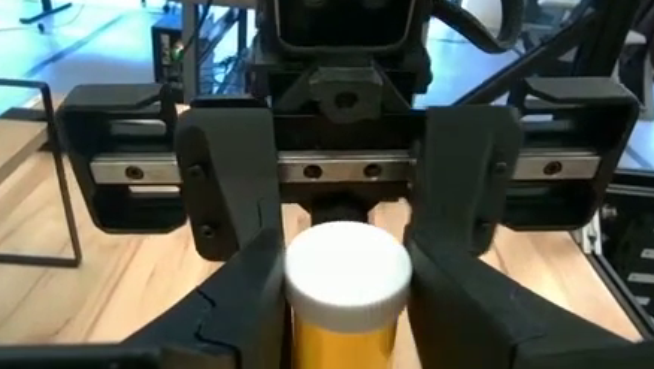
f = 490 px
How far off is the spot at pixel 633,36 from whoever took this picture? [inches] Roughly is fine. 81
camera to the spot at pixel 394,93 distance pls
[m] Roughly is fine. 0.16
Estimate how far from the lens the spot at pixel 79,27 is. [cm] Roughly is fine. 364
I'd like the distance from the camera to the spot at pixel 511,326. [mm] 65
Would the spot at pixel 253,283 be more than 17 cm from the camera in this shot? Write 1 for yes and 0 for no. 0
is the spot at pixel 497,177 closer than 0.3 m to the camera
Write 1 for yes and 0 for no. 1
